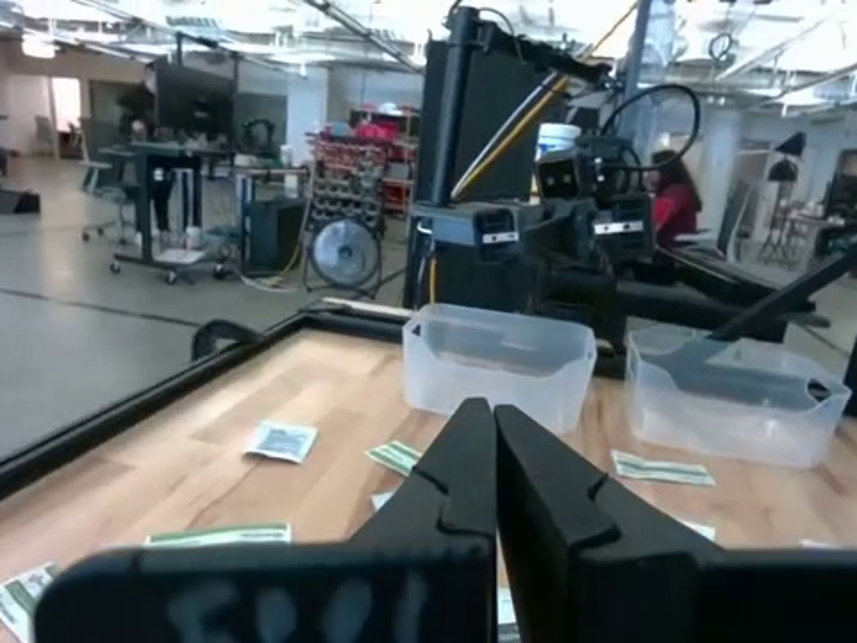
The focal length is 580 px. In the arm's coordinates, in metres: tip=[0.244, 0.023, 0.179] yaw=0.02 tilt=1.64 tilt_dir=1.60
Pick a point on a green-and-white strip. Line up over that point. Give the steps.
Green-and-white strip: pixel (15, 597)
Going straight down, the gripper lands: below the picture
Offset right in the picture ≈ -0.206 m
Offset up in the picture ≈ 0.131 m
Picture right, in the arm's axes = (cos(yaw), sin(yaw)) = (cos(0.02), sin(0.02)) = (1.000, 0.020)
Picture up, in the arm's axes = (-sin(yaw), cos(yaw)) = (-0.020, 1.000)
Move = offset right · picture right + offset up · picture up = -0.206 · (1.000, 0.020) + 0.131 · (-0.020, 1.000) = (-0.209, 0.127) m
New position = tip + move = (0.244, 0.023) + (-0.209, 0.127) = (0.035, 0.150) m
Distance to move = √((-0.209)² + 0.127²) = 0.245 m
Already lined up (within 0.02 m)? 0.245 ≥ 0.02, so no
